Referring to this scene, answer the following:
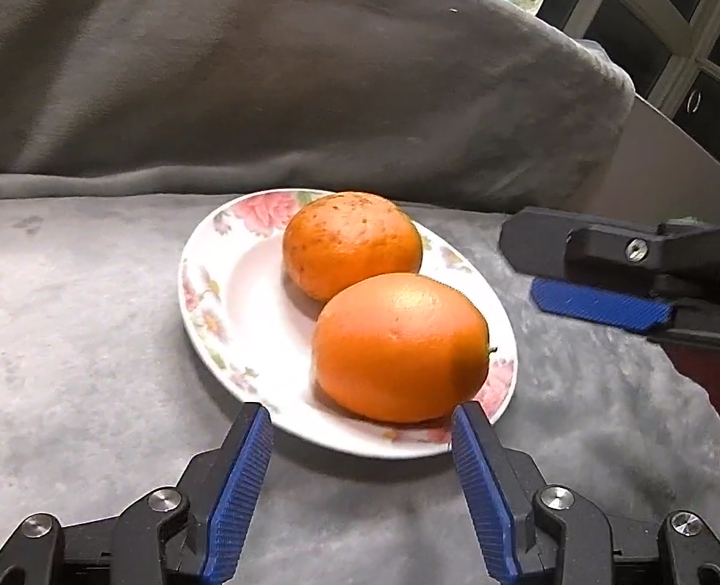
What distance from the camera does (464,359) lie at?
0.559 feet

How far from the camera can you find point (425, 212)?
37.5 centimetres

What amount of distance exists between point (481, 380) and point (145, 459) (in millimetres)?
139

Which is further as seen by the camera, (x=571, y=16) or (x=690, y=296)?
(x=571, y=16)

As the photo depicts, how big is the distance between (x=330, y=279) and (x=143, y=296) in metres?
0.10

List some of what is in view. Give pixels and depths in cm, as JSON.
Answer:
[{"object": "floral white plate", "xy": [226, 322], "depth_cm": 19.6}, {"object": "blanket-covered backrest", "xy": [153, 51], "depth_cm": 21.3}]

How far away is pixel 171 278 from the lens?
0.23m

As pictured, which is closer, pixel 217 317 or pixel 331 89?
pixel 217 317

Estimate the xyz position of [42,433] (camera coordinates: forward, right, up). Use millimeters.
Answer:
(141, -127, -56)

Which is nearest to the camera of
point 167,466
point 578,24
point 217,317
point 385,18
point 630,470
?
point 167,466

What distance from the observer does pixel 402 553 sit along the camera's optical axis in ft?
0.52

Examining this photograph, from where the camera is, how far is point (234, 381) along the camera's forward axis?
0.537ft

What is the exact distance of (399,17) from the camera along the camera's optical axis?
0.26 meters

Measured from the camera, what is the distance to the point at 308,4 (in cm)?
23.3

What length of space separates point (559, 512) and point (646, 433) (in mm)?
256

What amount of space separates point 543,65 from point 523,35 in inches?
1.56

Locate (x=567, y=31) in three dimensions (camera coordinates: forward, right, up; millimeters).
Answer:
(1187, 676, 855)

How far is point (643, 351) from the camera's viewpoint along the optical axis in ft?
1.14
